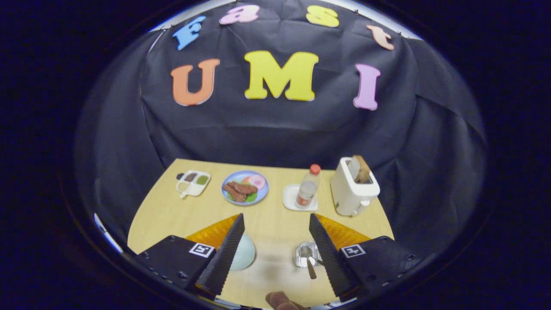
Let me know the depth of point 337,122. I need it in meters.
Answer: 0.662 m
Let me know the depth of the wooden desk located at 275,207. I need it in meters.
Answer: 0.510 m
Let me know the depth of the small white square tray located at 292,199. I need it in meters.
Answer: 0.535 m
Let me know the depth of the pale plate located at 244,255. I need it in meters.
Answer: 0.314 m
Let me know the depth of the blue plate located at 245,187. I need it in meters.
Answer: 0.545 m
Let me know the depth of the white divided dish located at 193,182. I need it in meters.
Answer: 0.557 m
